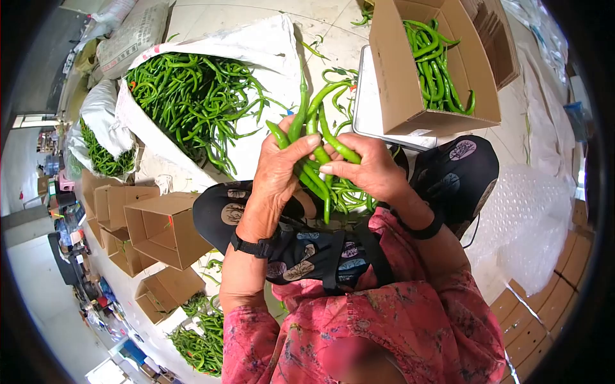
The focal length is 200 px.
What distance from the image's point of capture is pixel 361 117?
22.29 inches

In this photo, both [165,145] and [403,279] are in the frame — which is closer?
[403,279]

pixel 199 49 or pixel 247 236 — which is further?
pixel 199 49

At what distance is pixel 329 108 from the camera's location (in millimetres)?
663

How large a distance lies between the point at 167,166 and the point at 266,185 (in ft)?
3.042

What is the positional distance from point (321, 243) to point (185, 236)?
418mm

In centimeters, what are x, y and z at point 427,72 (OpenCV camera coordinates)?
(29.4, -25.1, 33.4)

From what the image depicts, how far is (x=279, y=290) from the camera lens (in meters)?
0.409

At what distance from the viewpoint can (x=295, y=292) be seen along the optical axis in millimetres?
392

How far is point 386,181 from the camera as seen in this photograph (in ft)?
0.756

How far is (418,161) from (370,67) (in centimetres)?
34.0

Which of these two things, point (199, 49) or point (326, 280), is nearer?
point (326, 280)

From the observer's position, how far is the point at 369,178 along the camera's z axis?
0.238 m

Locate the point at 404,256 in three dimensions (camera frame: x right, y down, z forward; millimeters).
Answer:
(203, 148, 327)

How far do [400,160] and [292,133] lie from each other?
51.0 centimetres

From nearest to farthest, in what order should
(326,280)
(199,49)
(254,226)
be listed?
(254,226)
(326,280)
(199,49)

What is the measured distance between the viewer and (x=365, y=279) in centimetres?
31.0

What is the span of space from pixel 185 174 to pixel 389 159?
0.909 metres

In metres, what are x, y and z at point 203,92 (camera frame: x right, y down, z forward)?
(-0.424, -0.387, 0.725)

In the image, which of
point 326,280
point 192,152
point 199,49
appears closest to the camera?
point 326,280

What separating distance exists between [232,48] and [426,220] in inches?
27.53

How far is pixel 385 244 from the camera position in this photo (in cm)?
35.6

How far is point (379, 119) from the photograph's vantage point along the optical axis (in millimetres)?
558
